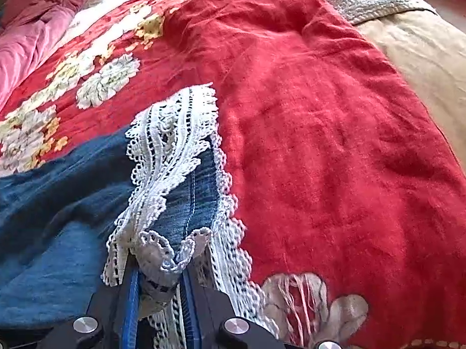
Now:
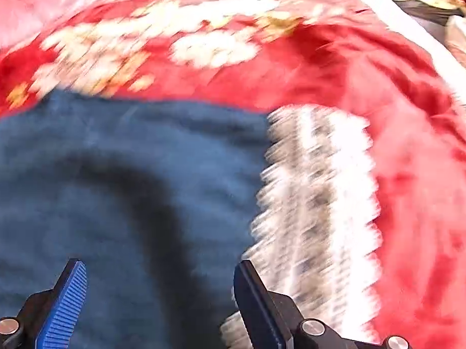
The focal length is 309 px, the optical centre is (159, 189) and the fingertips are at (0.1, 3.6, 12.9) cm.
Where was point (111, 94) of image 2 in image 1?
[41, 164]
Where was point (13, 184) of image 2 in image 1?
[4, 269]
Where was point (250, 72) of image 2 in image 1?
[135, 87]
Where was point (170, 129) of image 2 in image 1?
[85, 170]
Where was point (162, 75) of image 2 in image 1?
[74, 127]
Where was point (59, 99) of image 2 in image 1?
[4, 189]
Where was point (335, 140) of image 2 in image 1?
[181, 118]
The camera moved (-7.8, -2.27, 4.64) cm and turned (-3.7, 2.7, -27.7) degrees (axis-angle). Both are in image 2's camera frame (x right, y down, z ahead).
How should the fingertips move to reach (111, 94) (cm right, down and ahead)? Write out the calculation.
Same point in image 1: (41, 164)
Lens distortion: small
Without the rotation = (41, 164) rotated by (3.7, -2.7, 27.7) degrees = (54, 87)
Parallax in x = 54 - 111 = -57 px
Pixels from centre = 54 - 159 = -105 px
Depth = (focal length × move right - pixels from centre × move ahead) / parallax = (309 × (-7.8) - (-105) × 4.64) / (-57) = (-2410.2 - (-487.2)) / (-57) = -1923 / (-57) = 33.7 cm
Right of the camera ≈ -5.5 cm
Down from the camera ≈ -10.8 cm
From the fingertips = (right, down, depth) - fingertips = (-5.5, -10.8, 33.7) - (0.1, 3.6, 12.9) = (-5.6, -14.4, 20.8) cm
Between the fingers? no
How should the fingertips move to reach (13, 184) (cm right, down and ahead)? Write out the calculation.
Same point in image 1: (4, 269)
Lens distortion: too large to triangulate
Estimated depth ≈ 25.1 cm
Right of the camera ≈ -12.9 cm
Down from the camera ≈ -0.4 cm
From the fingertips = (right, down, depth) - fingertips = (-12.9, -0.4, 25.1) - (0.1, 3.6, 12.9) = (-13.0, -4.0, 12.2) cm
Between the fingers? no
